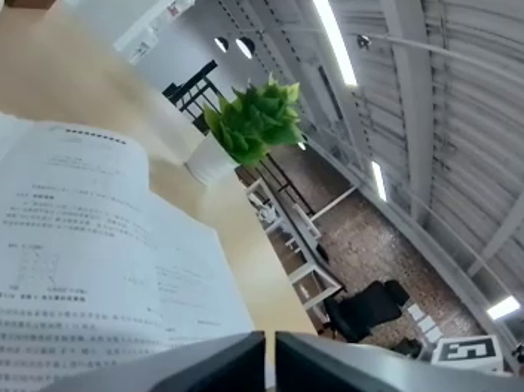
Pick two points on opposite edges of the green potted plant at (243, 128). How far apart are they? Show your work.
Physical span ≈ 14.6 cm
Edges: (230, 101), (258, 159)
Span in pixels = √((258 - 230)² + (159 - 101)²) = 64 px
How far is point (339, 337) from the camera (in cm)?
224.7
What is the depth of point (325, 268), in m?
1.63
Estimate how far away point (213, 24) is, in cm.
367.7
